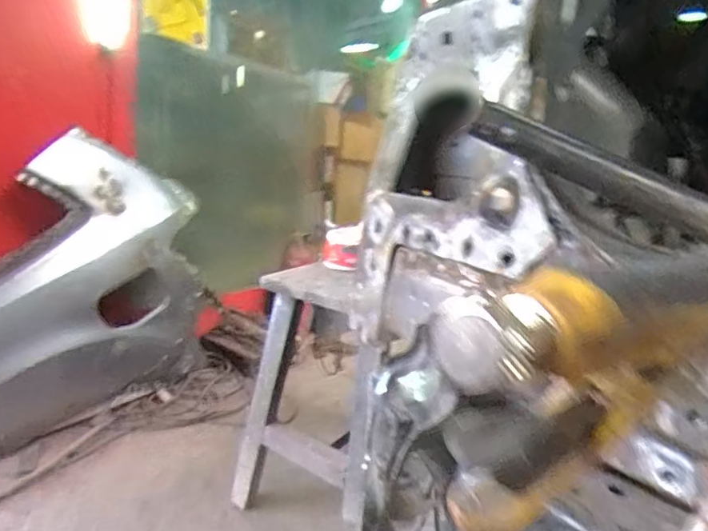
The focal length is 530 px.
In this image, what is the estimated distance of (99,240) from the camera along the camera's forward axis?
5.223ft

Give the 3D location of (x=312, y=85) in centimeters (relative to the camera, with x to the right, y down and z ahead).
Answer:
(-20.8, -89.5, 263.2)

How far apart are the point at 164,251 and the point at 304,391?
0.698m

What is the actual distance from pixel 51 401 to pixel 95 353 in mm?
168

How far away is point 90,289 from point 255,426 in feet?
2.415

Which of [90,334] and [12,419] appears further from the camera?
[90,334]

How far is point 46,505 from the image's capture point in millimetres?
1209

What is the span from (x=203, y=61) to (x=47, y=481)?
1.538m

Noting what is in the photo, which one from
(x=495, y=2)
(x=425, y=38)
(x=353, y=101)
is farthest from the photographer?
(x=353, y=101)

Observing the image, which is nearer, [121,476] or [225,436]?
[121,476]

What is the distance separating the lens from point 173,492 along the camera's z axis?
4.225ft

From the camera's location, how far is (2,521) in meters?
1.152

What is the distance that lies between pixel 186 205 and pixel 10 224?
55.4cm

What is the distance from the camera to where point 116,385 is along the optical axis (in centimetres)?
159.0

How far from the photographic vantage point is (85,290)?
61.06 inches

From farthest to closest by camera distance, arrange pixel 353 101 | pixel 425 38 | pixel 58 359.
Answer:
pixel 353 101
pixel 58 359
pixel 425 38

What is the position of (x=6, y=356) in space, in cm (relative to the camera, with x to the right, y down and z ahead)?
(-92.8, 24.3, 137.3)

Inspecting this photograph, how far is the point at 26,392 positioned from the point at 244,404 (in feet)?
2.084

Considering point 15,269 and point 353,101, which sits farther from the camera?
point 353,101

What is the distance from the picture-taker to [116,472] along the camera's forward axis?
1.334 meters

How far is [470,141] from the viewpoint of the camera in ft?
1.939

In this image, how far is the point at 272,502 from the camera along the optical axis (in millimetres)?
1322

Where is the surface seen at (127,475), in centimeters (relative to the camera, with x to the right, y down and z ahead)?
(-57.8, 53.6, 132.8)
